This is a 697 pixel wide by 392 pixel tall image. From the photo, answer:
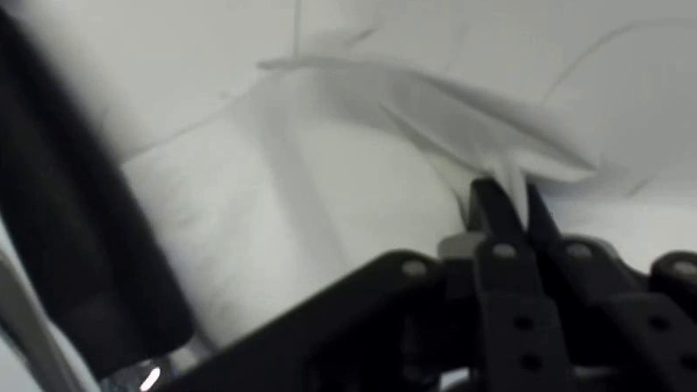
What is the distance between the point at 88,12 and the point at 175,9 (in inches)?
1.18

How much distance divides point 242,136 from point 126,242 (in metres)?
0.046

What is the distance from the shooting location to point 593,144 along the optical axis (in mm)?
165

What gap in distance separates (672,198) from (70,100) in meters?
0.180

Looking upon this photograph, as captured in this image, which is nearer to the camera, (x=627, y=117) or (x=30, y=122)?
(x=627, y=117)

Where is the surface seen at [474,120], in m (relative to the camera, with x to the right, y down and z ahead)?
(0.033, -0.020, 0.170)

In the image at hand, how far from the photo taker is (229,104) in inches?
7.60

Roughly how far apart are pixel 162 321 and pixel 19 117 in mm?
73

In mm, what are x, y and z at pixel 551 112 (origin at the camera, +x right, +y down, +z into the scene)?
(53, -22, 166)

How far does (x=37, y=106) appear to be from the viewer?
0.195 metres

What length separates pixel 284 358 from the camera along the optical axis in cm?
9.8

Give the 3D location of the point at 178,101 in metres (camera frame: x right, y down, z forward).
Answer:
(-0.051, -0.029, 0.198)

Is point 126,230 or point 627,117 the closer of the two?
point 627,117

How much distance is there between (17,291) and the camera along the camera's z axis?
231 mm

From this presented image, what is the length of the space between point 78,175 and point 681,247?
169mm

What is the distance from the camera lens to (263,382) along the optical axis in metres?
0.094

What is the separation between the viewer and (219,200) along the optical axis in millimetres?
202

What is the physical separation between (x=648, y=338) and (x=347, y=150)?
107mm

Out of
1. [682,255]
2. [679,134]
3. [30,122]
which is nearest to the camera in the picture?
[682,255]

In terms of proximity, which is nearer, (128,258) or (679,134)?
(679,134)

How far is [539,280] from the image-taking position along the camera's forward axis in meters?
0.118

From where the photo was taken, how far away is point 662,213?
165 millimetres

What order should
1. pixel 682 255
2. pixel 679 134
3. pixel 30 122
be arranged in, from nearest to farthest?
pixel 682 255, pixel 679 134, pixel 30 122
